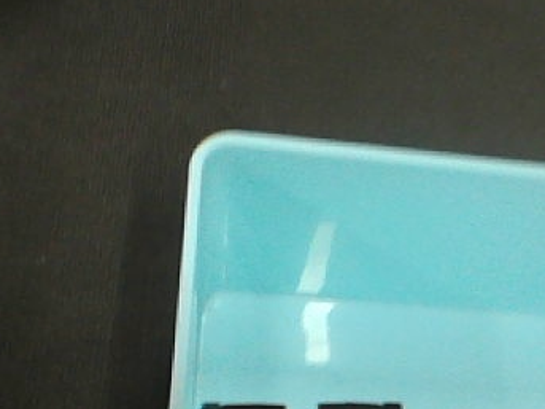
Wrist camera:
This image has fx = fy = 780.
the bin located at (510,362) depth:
337 millimetres
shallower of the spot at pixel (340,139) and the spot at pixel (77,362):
the spot at pixel (77,362)
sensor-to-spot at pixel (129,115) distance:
374 millimetres
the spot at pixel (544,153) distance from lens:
389 millimetres
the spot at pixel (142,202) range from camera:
351 millimetres
